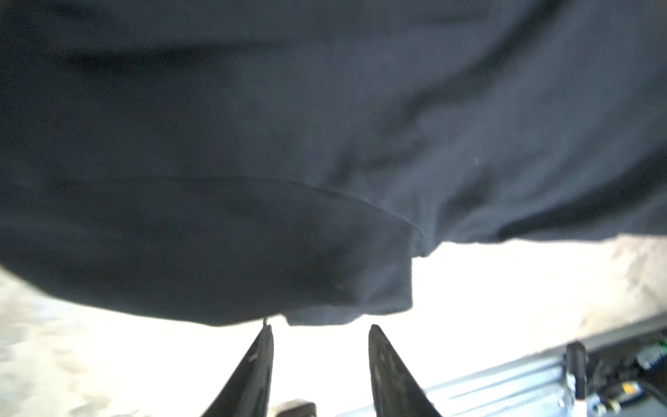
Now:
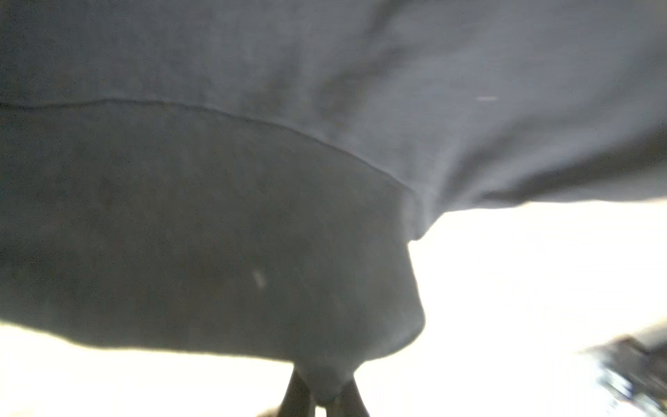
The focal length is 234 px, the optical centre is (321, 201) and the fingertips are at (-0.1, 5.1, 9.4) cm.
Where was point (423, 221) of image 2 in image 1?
[426, 246]
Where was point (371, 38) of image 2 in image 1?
[403, 130]
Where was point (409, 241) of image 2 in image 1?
[415, 257]
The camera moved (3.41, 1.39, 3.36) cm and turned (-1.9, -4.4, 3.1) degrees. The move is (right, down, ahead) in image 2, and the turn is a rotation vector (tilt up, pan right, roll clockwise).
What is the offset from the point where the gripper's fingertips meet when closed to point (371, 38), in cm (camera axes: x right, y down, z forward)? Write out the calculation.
In image 1: (403, 130)
Lens distortion: small
With the camera's turn undone = (403, 130) rotated by (1.9, 4.4, -3.1) degrees = (420, 114)
Shift in y = 114 − 38 = 76 px
Pixels from centre = 114 − 201 = -87 px
Depth = (focal length × move down − pixels from centre × move ahead) ÷ shift = (234 × 1.39 − (-87) × 3.36) ÷ 76 = (325.26 − (-292.32)) ÷ 76 = 617.58 ÷ 76 = 8.1 cm
Right of the camera ≈ 1.8 cm
Down from the camera ≈ -5.3 cm
Offset = (right, down, depth) − fingertips = (1.8, -5.3, 8.1) − (-0.1, 5.1, 9.4) = (1.9, -10.4, -1.3) cm
Is that point where the fingertips would close? no
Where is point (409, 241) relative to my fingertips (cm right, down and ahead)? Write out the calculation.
In image 1: (415, 257)
Lens distortion: small
With the camera's turn undone = (415, 257) rotated by (1.9, 4.4, -3.1) degrees = (439, 245)
Shift in x = 439 − 409 = 30 px
Pixels from centre = 439 − 321 = 118 px
Depth = (focal length × move right − pixels from centre × move ahead) ÷ shift = (234 × 3.41 − 118 × 3.36) ÷ 30 = (797.94 − 396.48) ÷ 30 = 401.46 ÷ 30 = 13.4 cm
Right of the camera ≈ 5.1 cm
Down from the camera ≈ 2.1 cm
Offset = (right, down, depth) − fingertips = (5.1, 2.1, 13.4) − (-0.1, 5.1, 9.4) = (5.2, -3.0, 4.0) cm
Is that point where the fingertips would close? no
